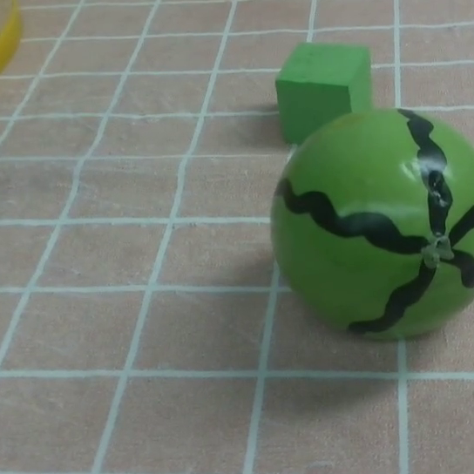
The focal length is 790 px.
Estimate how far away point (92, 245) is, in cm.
32.3
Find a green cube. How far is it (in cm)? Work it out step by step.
Pixel: (323, 81)
Edges: (276, 94), (371, 90)
Span in the image = √((371 − 276)² + (94 − 90)²) = 95 px
Physical span ≈ 4.4 cm
Distance = focal length × physical span / span in the image = 790 × 4.4 / 95 = 36.6 cm
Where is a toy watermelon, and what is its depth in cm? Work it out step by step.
Pixel: (385, 207)
Edges: (305, 140), (468, 303)
Span in the image = √((468 − 305)² + (303 − 140)²) = 231 px
Physical span ≈ 7.1 cm
Distance = focal length × physical span / span in the image = 790 × 7.1 / 231 = 24.3 cm
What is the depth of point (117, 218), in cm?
33.4
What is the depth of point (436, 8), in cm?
44.2
